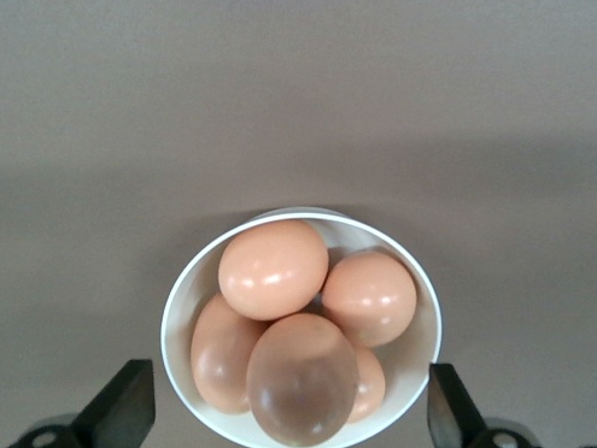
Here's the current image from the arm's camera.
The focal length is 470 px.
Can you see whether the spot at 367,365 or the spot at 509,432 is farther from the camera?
the spot at 367,365

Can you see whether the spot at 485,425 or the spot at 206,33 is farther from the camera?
the spot at 206,33

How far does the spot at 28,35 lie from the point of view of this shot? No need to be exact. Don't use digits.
two hundred one millimetres

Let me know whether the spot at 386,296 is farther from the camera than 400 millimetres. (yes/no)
no

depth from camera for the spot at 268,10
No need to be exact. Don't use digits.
one hundred ninety-eight millimetres

